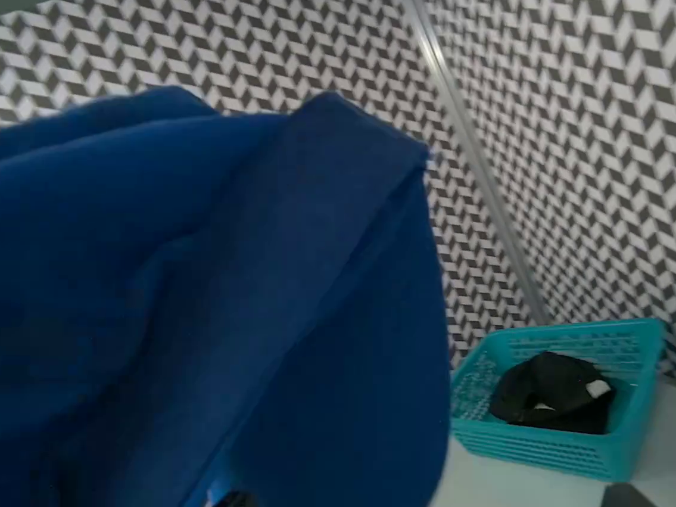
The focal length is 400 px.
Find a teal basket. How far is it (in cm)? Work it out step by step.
Position in the image: (620, 346)
Opposite edges: (539, 466), (565, 325)
Span in the image = sqrt((565 - 539)^2 + (466 - 325)^2) = 143 px
Physical span ≈ 23.2 cm
Depth = focal length * physical span / span in the image = 400 * 23.2 / 143 = 64.9 cm
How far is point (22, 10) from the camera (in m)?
0.60
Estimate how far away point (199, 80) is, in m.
0.67
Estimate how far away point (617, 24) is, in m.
0.44
